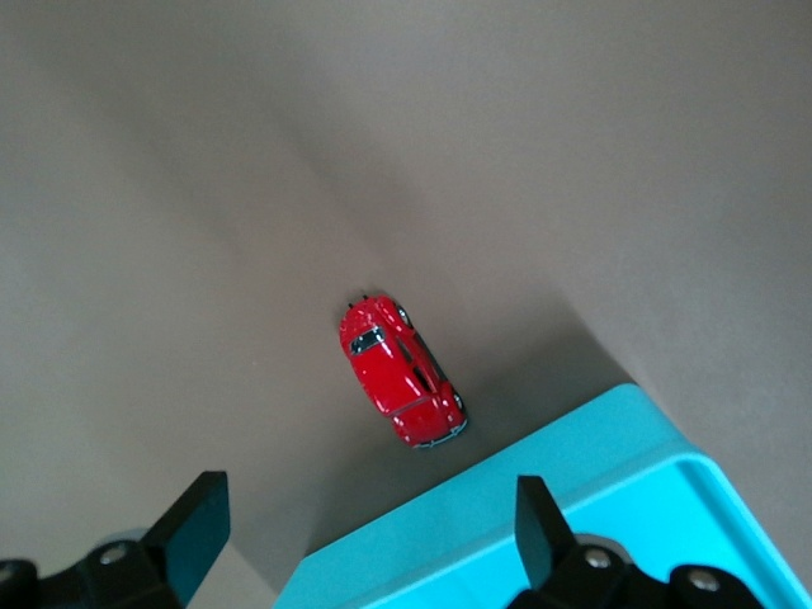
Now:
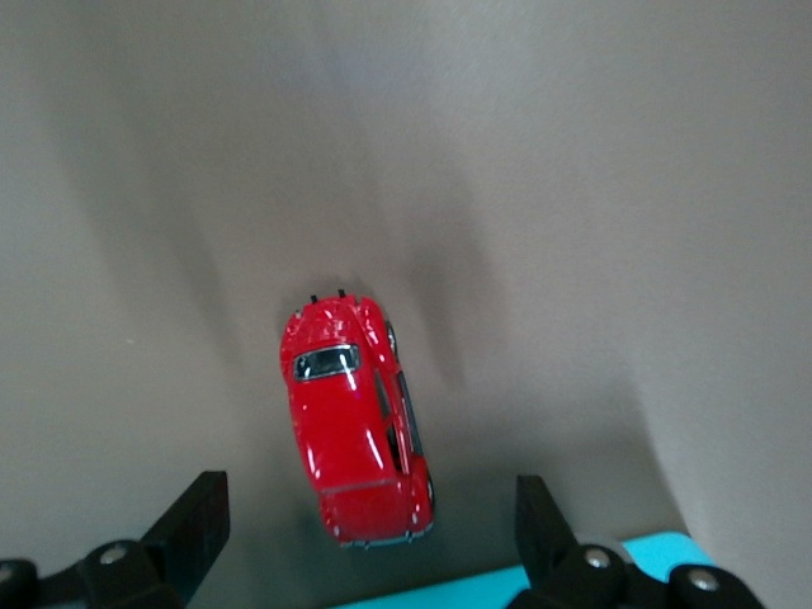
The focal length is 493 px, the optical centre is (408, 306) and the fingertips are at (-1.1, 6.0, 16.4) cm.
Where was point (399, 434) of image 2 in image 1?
[422, 370]
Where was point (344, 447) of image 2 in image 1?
[393, 387]
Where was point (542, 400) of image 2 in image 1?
[511, 322]
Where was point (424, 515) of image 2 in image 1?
[457, 415]
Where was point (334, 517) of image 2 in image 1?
[401, 429]
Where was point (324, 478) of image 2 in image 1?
[388, 409]
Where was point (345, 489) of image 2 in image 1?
[403, 411]
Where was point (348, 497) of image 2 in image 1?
[406, 416]
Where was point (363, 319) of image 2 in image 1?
[381, 309]
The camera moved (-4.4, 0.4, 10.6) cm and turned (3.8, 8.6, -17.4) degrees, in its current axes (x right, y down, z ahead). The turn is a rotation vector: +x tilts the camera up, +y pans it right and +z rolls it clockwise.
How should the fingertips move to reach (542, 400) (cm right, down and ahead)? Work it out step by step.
Match in image 1: (511, 322)
Lens distortion: small
Corrected for the turn = (511, 322) rotated by (-3.8, -8.6, 17.4) degrees = (423, 373)
Parallax in x = 423 − 542 = -119 px
Pixels from centre = 423 − 408 = 15 px
Depth = (focal length × move right − pixels from centre × move ahead) / parallax = (493 × (-4.4) − 15 × 10.6) / (-119) = (-2169.2 − 159) / (-119) = -2328.2 / (-119) = 19.6 cm
Right of the camera = (x − centre x) × depth / focal length = (542 − 408) × 19.6 / 493 = 5.3 cm
Down from the camera = (y − centre y) × depth / focal length = (400 − 306) × 19.6 / 493 = 3.7 cm
From the fingertips = (right, down, depth) − fingertips = (5.3, 3.7, 19.6) − (-1.1, 6.0, 16.4) = (6.4, -2.3, 3.2) cm
Would closing now pinch that exact spot? no
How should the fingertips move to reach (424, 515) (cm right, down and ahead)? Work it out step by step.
Match in image 1: (457, 415)
Lens distortion: small
Corrected for the turn = (457, 415) rotated by (-3.8, -8.6, 17.4) degrees = (344, 448)
Parallax in x = 344 − 424 = -80 px
Pixels from centre = 344 − 408 = -64 px
Depth = (focal length × move right − pixels from centre × move ahead) / parallax = (493 × (-4.4) − (-64) × 10.6) / (-80) = (-2169.2 − (-678.4)) / (-80) = -1490.8 / (-80) = 18.6 cm
Right of the camera = (x − centre x) × depth / focal length = (424 − 408) × 18.6 / 493 = 0.6 cm
Down from the camera = (y − centre y) × depth / focal length = (515 − 306) × 18.6 / 493 = 7.9 cm
From the fingertips = (right, down, depth) − fingertips = (0.6, 7.9, 18.6) − (-1.1, 6.0, 16.4) = (1.7, 1.9, 2.2) cm
Would closing now pinch that exact spot? no
